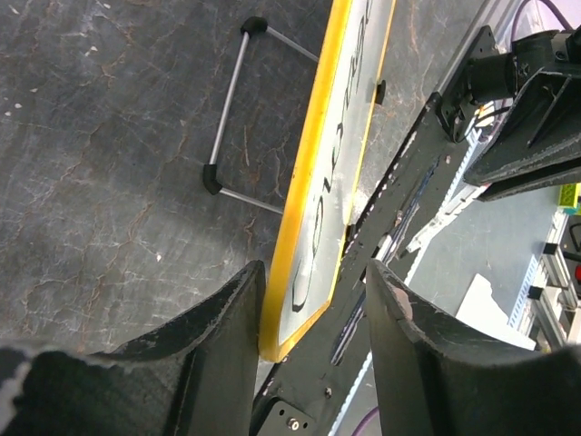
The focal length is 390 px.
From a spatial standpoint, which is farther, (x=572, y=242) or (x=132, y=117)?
(x=572, y=242)

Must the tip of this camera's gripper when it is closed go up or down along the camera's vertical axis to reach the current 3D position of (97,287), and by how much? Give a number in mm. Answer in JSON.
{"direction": "down", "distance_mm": 30}

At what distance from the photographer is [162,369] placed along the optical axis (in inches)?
2.19

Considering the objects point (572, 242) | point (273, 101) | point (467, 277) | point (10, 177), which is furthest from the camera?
point (572, 242)

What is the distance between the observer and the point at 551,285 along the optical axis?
2.817ft

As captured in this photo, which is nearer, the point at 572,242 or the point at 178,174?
the point at 178,174

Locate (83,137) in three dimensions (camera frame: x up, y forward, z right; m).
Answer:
(0.054, 0.273, -0.139)

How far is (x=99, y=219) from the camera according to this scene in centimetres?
28.3

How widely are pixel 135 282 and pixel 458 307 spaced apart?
494mm

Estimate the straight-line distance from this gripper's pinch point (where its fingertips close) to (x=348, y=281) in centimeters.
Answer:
30.3

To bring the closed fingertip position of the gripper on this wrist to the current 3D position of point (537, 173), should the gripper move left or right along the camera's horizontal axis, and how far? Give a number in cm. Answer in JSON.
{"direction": "right", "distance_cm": 13.8}

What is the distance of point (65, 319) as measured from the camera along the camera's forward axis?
10.82 inches

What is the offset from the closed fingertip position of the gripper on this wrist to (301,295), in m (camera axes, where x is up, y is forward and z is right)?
(-0.012, 0.010, -0.004)

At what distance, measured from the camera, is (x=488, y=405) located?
46 millimetres

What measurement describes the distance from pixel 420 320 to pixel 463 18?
60.8 cm

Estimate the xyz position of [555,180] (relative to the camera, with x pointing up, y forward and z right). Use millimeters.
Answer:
(22, 220, 157)

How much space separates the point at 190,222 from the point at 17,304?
123 mm

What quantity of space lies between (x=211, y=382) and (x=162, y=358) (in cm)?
1.8

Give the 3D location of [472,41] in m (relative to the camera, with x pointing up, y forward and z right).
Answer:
(0.265, 0.568, 0.273)

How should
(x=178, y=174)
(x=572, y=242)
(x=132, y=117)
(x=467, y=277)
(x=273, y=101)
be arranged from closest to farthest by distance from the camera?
(x=132, y=117) → (x=178, y=174) → (x=273, y=101) → (x=467, y=277) → (x=572, y=242)

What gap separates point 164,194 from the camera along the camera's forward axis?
1.013 feet

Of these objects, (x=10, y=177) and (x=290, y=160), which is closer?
(x=10, y=177)

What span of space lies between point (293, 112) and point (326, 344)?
0.247 m

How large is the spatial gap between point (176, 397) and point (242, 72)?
1.054ft

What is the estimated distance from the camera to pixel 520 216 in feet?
2.385

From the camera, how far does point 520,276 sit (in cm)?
74.5

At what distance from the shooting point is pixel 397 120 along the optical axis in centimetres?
47.8
